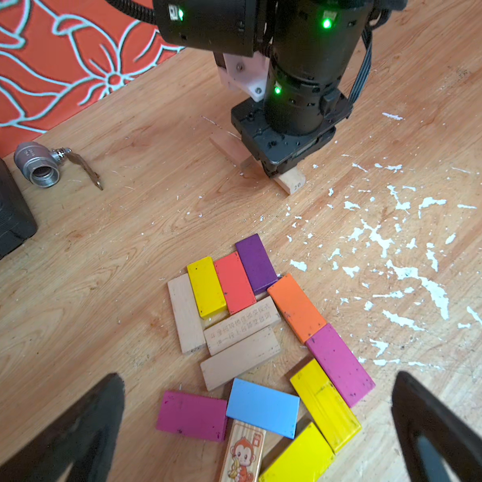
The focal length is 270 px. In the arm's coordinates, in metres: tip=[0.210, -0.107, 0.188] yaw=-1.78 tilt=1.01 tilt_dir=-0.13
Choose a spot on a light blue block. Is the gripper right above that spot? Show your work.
Light blue block: at (264, 407)
Going straight down, the gripper lands at: (283, 396)
Error right in the image ≈ -0.017 m
Error up in the image ≈ -0.008 m
Image right, in the arm's axes = (cos(yaw), sin(yaw)) = (cos(-1.78), sin(-1.78)) = (-0.208, -0.978)
Image up, in the arm's axes = (-sin(yaw), cos(yaw)) = (0.978, -0.208)
Move = error right · image right + error up · image up = -0.017 · (-0.208, -0.978) + (-0.008) · (0.978, -0.208) = (-0.004, 0.018) m
Target = tip + move = (0.210, -0.107) + (-0.004, 0.018) = (0.206, -0.089) m
Distance to move = √((-0.004)² + 0.018²) = 0.018 m
Lined up (within 0.02 m)? 0.018 < 0.02, so yes
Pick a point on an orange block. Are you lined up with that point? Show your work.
Orange block: at (304, 318)
Going straight down, the gripper lands at: (283, 396)
Error right in the image ≈ 0.024 m
Error up in the image ≈ 0.061 m
Image right, in the arm's axes = (cos(yaw), sin(yaw)) = (cos(-1.78), sin(-1.78)) = (-0.208, -0.978)
Image up, in the arm's axes = (-sin(yaw), cos(yaw)) = (0.978, -0.208)
Move = error right · image right + error up · image up = 0.024 · (-0.208, -0.978) + 0.061 · (0.978, -0.208) = (0.055, -0.036) m
Target = tip + move = (0.210, -0.107) + (0.055, -0.036) = (0.265, -0.143) m
Distance to move = √(0.055² + (-0.036)²) = 0.066 m
Lined up (within 0.02 m)? 0.066 ≥ 0.02, so no
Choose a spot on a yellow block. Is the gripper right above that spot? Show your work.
Yellow block: at (339, 425)
Going straight down, the gripper lands at: (283, 396)
Error right in the image ≈ 0.044 m
Error up in the image ≈ -0.020 m
Image right, in the arm's axes = (cos(yaw), sin(yaw)) = (cos(-1.78), sin(-1.78)) = (-0.208, -0.978)
Image up, in the arm's axes = (-sin(yaw), cos(yaw)) = (0.978, -0.208)
Move = error right · image right + error up · image up = 0.044 · (-0.208, -0.978) + (-0.020) · (0.978, -0.208) = (-0.029, -0.039) m
Target = tip + move = (0.210, -0.107) + (-0.029, -0.039) = (0.181, -0.146) m
Distance to move = √((-0.029)² + (-0.039)²) = 0.049 m
Lined up (within 0.02 m)? 0.049 ≥ 0.02, so no
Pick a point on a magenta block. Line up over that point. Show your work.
Magenta block: at (352, 382)
Going straight down, the gripper lands at: (283, 396)
Error right in the image ≈ 0.060 m
Error up in the image ≈ 0.009 m
Image right, in the arm's axes = (cos(yaw), sin(yaw)) = (cos(-1.78), sin(-1.78)) = (-0.208, -0.978)
Image up, in the arm's axes = (-sin(yaw), cos(yaw)) = (0.978, -0.208)
Move = error right · image right + error up · image up = 0.060 · (-0.208, -0.978) + 0.009 · (0.978, -0.208) = (-0.004, -0.061) m
Target = tip + move = (0.210, -0.107) + (-0.004, -0.061) = (0.206, -0.168) m
Distance to move = √((-0.004)² + (-0.061)²) = 0.061 m
Lined up already (within 0.02 m)? 0.061 ≥ 0.02, so no
